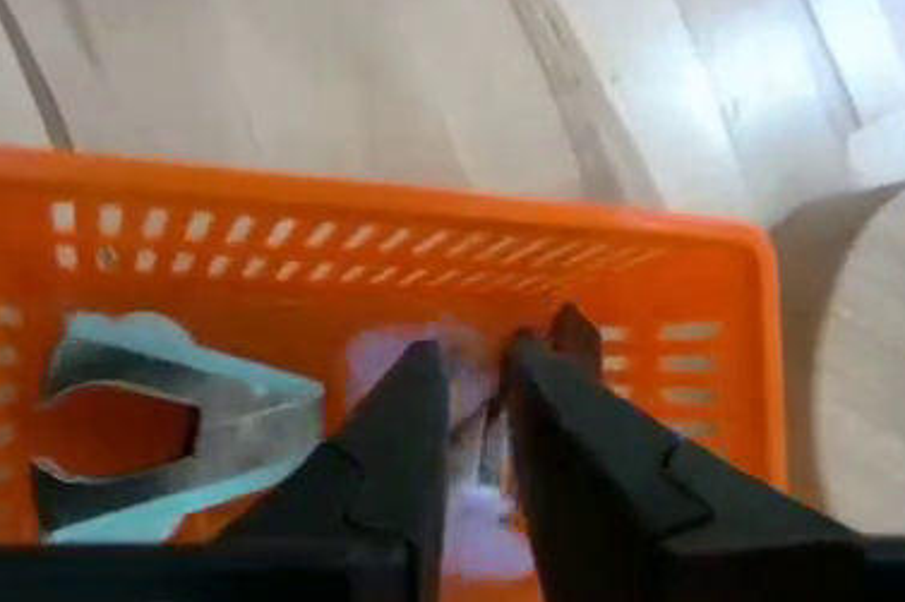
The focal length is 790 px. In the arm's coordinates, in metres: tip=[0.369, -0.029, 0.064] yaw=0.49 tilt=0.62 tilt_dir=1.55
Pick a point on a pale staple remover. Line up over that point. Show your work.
Pale staple remover: pixel (246, 440)
Spot straight below the gripper: (354, 387)
Error right in the picture ≈ -0.027 m
Error up in the picture ≈ -0.010 m
Picture right, in the arm's axes = (cos(yaw), sin(yaw)) = (cos(0.49), sin(0.49)) = (0.882, 0.471)
Picture up, in the arm's axes = (-sin(yaw), cos(yaw)) = (-0.471, 0.882)
Move = error right × picture right + error up × picture up = -0.027 × (0.882, 0.471) + (-0.010) × (-0.471, 0.882) = (-0.019, -0.022) m
Target = tip + move = (0.369, -0.029) + (-0.019, -0.022) = (0.350, -0.051) m
Distance to move = √((-0.019)² + (-0.022)²) = 0.029 m
Lined up to begin with (within 0.02 m)? 0.029 ≥ 0.02, so no
